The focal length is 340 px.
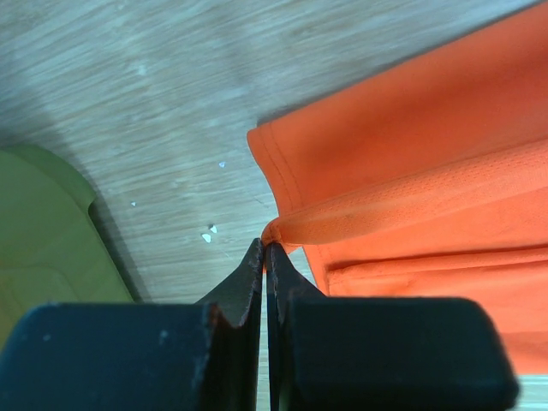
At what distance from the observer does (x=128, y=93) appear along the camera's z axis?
20.5cm

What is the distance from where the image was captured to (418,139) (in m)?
0.178

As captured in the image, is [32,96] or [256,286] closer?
[256,286]

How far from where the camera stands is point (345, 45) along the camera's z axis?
0.165 metres

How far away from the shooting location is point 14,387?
29mm

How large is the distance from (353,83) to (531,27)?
77 millimetres

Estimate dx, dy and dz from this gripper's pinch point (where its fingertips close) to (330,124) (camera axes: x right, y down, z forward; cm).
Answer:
(3.4, -6.4, 3.7)

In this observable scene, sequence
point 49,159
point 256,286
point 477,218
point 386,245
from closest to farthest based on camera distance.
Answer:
point 256,286
point 477,218
point 386,245
point 49,159

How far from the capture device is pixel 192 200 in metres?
0.234

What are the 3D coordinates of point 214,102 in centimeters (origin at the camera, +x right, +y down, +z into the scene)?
(-3.5, -6.1, 19.5)

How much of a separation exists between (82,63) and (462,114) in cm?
21.7

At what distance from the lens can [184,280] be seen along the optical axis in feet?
0.905

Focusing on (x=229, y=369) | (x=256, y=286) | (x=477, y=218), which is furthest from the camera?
(x=477, y=218)

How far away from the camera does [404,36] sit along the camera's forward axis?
0.157 meters

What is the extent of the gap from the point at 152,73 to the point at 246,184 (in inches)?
3.36

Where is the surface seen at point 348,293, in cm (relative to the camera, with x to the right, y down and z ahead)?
(5.1, 6.0, 23.3)

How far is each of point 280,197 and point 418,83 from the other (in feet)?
0.327

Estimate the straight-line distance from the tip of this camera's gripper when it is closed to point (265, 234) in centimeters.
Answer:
0.9

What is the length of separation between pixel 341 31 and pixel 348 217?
0.091 meters

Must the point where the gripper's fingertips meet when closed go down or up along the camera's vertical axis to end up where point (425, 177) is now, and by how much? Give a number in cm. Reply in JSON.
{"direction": "up", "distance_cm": 3.2}

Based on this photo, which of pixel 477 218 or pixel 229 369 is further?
pixel 477 218

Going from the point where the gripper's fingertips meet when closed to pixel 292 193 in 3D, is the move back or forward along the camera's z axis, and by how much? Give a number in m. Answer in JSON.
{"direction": "forward", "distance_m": 0.063}

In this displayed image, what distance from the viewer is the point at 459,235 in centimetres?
19.9

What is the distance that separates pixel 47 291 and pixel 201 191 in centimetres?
10.9

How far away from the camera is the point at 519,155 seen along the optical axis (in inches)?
5.83

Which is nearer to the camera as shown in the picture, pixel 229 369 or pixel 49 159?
pixel 229 369

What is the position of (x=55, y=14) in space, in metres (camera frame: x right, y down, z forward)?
(-0.126, -0.110, 0.190)
